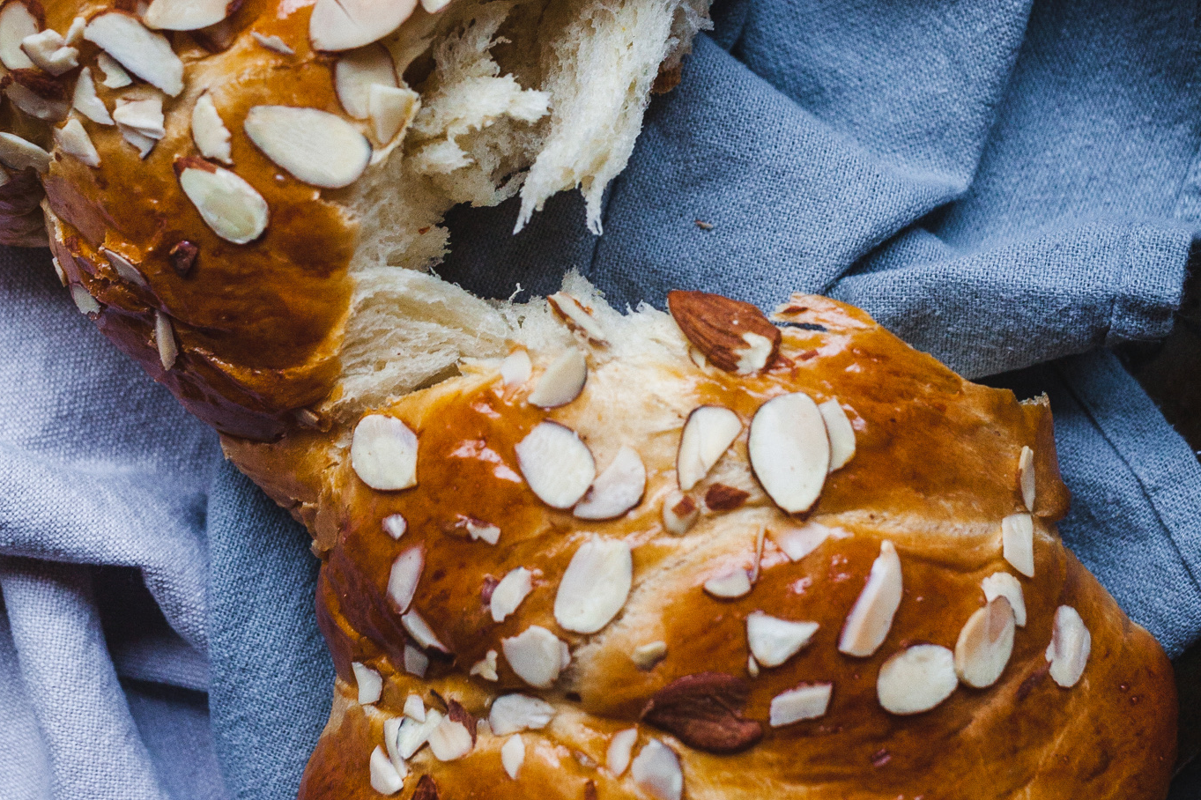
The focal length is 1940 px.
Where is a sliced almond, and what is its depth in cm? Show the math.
Location: (789, 450)
Endpoints: (786, 396), (796, 513)
Span in pixels = √((796 − 786)² + (513 − 396)²) = 117 px
True span ≈ 2.0 cm
Distance = focal length × true span ÷ span in pixels = 1940 × 2.0 ÷ 117 = 33.2 cm
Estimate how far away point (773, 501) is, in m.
0.327
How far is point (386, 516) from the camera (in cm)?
33.9
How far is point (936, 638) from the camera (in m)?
0.327
